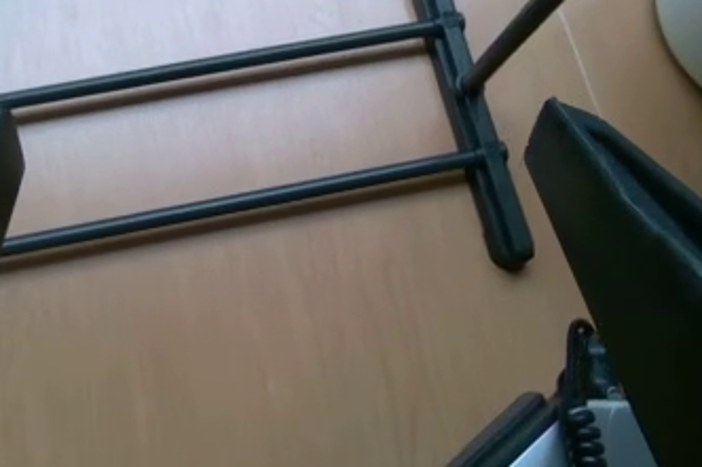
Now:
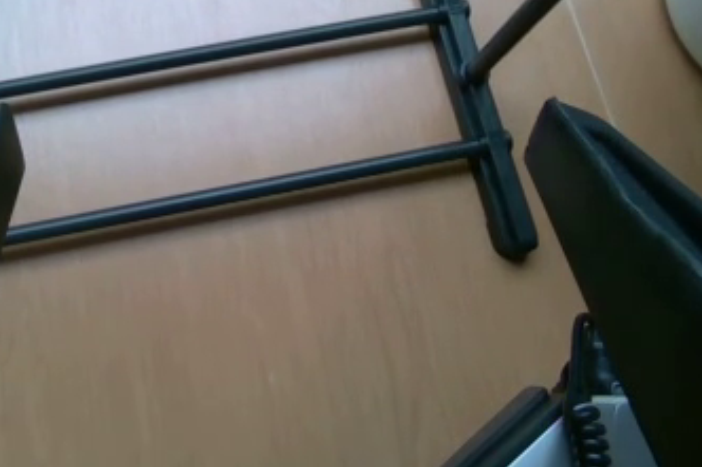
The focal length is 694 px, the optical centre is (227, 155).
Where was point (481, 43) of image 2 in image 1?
[476, 55]
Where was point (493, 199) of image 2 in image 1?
[489, 209]
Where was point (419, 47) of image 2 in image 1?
[416, 60]
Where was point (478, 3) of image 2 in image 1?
[473, 16]
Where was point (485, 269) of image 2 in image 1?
[481, 278]
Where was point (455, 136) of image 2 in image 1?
[452, 147]
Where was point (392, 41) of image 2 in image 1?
[389, 54]
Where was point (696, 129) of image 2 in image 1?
[690, 141]
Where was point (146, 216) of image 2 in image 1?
[147, 226]
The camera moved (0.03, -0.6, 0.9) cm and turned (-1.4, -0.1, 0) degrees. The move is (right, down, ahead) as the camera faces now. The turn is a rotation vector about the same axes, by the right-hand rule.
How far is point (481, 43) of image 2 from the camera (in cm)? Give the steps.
Same point in image 1: (476, 55)
Lens distortion: small
With the camera's turn undone = (476, 55) rotated by (1.4, 0.1, 0) degrees = (478, 38)
Disparity in y = 38 - 43 = -5 px, too small to triangulate
Depth by eye ≈ 81.5 cm
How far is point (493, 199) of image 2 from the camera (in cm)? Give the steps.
Same point in image 1: (489, 209)
Lens distortion: small
With the camera's turn undone = (489, 209) rotated by (1.4, 0.1, 0) degrees = (490, 192)
Disparity in y = 192 - 199 = -7 px, too small to triangulate
Depth by eye ≈ 74.7 cm
